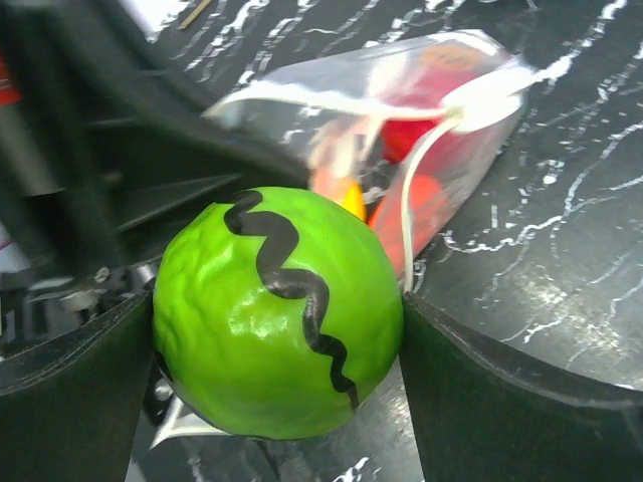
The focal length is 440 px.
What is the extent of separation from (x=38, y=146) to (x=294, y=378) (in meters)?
0.085

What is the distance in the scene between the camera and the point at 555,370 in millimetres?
88

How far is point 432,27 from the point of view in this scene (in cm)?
38.2

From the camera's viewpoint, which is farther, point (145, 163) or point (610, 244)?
point (610, 244)

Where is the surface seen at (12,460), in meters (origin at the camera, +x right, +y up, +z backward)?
(-0.049, -0.035, -0.064)

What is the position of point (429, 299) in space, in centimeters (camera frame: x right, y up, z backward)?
(8.1, -4.5, -34.0)

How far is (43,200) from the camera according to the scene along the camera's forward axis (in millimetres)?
116

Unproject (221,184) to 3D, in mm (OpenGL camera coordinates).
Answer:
(-36, 20, -152)

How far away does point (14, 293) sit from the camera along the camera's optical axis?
0.992ft

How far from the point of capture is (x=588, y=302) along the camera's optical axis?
0.997 feet

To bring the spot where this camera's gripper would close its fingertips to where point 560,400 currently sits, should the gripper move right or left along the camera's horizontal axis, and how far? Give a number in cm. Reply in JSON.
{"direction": "right", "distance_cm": 5.0}

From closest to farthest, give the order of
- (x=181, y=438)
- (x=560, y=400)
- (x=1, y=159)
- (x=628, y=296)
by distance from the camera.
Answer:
(x=560, y=400) < (x=1, y=159) < (x=628, y=296) < (x=181, y=438)

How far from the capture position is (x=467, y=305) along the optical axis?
33.0 centimetres

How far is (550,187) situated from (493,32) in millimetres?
136

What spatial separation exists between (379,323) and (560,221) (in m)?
0.251

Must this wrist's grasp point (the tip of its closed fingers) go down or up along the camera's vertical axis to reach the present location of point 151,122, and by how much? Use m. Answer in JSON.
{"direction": "up", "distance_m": 0.053}

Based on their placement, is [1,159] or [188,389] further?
[188,389]

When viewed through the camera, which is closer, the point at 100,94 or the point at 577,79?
the point at 100,94

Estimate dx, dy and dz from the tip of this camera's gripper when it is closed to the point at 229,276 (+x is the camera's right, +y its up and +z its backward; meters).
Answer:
(-0.009, 0.011, 0.035)

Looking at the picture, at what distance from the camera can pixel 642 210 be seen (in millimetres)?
304

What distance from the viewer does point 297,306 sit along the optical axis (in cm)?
11.1

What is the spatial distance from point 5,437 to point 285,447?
12.97 inches

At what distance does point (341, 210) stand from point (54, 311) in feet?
0.911

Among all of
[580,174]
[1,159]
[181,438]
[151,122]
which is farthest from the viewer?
[181,438]

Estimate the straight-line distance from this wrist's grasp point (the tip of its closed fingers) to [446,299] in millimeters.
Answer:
218

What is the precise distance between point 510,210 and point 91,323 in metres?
0.303

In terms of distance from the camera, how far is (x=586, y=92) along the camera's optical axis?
33.0cm
